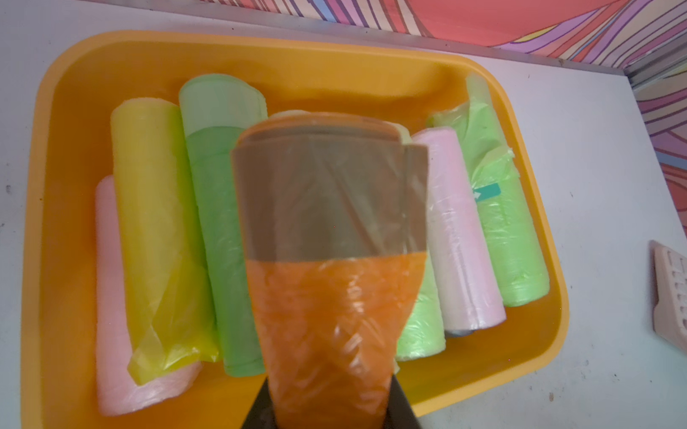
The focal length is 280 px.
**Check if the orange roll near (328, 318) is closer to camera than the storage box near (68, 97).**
Yes

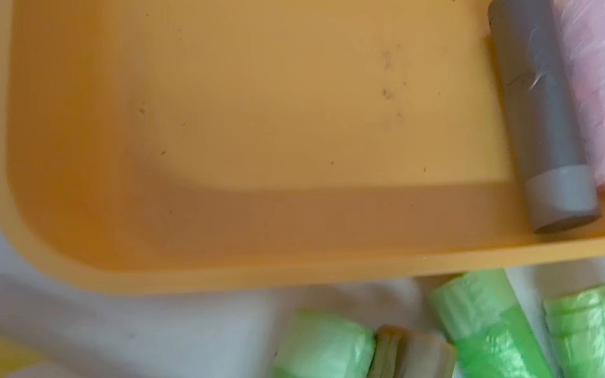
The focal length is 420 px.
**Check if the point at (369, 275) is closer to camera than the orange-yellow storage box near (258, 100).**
Yes

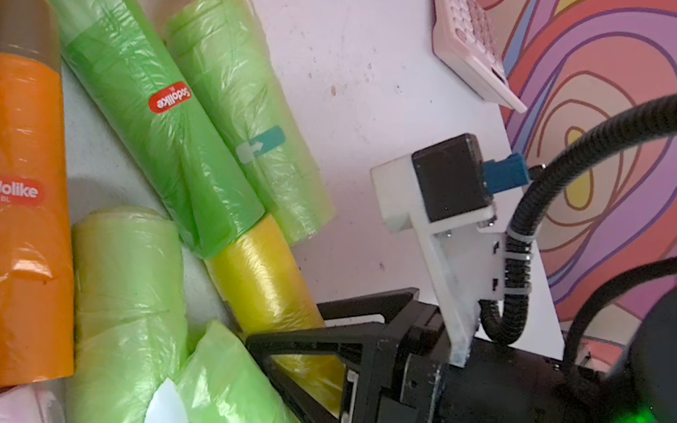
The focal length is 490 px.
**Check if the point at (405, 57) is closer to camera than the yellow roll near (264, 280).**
No

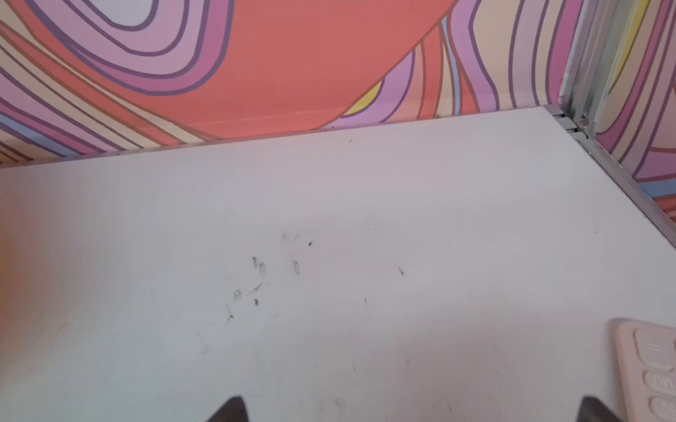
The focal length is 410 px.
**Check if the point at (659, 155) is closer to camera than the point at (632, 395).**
No

